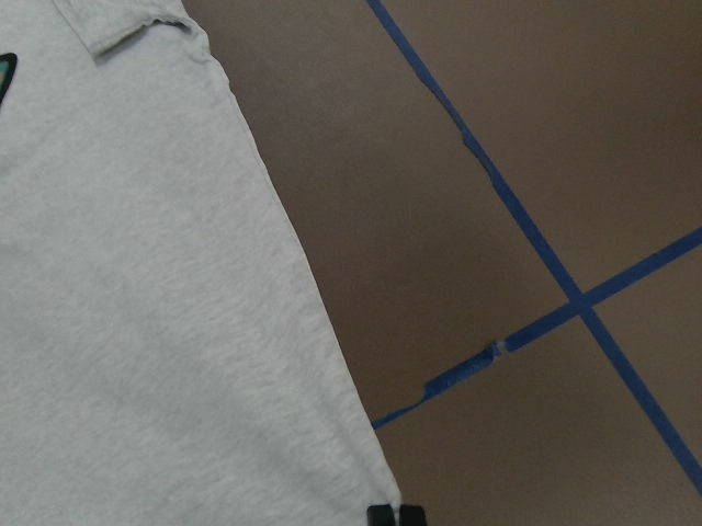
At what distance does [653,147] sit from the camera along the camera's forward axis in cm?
36.8

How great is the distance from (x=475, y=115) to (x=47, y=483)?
383mm

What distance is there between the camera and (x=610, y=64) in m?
0.389

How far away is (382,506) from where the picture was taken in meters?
0.177

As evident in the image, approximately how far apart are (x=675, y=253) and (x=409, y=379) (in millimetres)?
200

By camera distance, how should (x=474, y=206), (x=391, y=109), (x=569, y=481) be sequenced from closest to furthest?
(x=569, y=481) < (x=474, y=206) < (x=391, y=109)

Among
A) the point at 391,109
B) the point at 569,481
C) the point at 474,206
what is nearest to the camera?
the point at 569,481

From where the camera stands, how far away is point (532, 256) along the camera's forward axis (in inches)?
13.85

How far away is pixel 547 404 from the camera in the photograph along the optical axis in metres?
0.325

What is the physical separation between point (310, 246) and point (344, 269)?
0.030 meters

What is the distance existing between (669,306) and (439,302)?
0.151m

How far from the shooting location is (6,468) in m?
0.318

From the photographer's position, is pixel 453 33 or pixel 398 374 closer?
pixel 398 374

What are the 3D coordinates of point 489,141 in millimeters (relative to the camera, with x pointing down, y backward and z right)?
(-89, -377, 102)

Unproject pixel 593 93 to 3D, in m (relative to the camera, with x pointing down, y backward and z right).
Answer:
(-0.127, -0.383, 0.183)

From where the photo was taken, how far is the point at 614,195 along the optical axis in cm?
36.0

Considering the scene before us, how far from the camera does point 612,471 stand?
312 mm

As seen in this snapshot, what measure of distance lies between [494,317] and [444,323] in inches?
1.32

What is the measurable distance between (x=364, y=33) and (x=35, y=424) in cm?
37.0

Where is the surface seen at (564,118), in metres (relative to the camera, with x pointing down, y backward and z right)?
(-0.107, -0.379, 0.158)

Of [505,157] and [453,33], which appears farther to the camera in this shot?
[453,33]

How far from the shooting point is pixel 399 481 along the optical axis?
31.9cm
